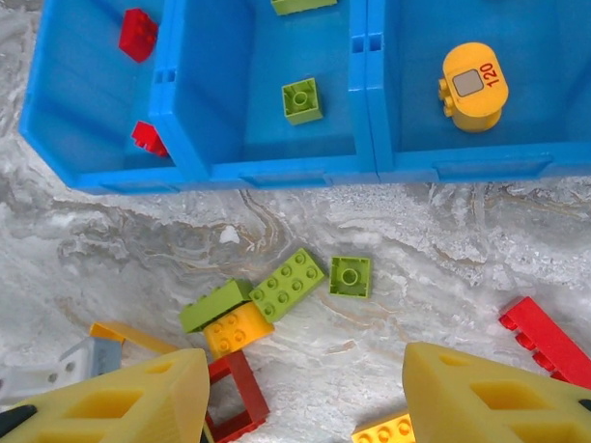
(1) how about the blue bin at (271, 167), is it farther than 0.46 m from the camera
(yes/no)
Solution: No.
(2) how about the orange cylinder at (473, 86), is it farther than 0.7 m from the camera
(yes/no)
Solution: No.
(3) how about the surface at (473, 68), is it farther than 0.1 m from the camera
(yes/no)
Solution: Yes.
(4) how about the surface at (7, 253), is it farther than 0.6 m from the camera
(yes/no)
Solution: No.
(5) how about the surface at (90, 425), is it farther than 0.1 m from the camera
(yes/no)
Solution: No.
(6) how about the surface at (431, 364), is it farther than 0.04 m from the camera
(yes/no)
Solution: Yes.
